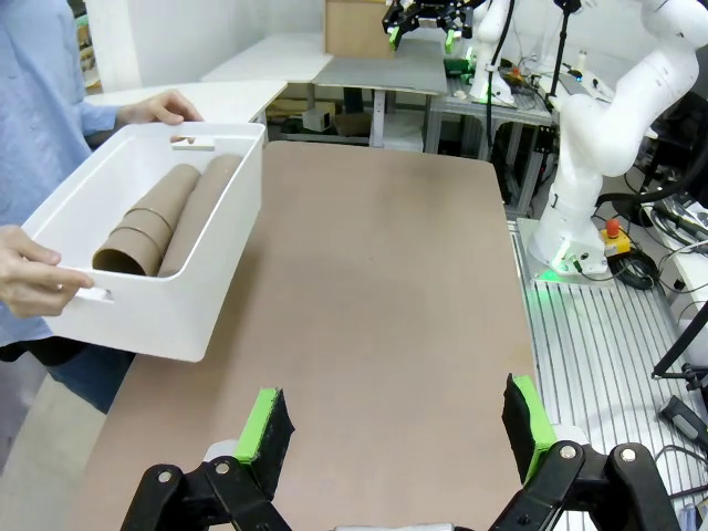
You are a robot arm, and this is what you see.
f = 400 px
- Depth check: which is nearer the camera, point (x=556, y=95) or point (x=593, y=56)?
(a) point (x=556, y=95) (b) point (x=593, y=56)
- a
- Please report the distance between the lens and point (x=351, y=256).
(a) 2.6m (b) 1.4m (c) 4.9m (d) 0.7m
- d
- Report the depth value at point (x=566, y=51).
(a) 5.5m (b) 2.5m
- b
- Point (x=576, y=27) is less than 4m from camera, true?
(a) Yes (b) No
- a
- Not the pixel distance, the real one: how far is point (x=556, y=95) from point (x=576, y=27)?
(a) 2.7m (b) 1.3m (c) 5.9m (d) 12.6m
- b
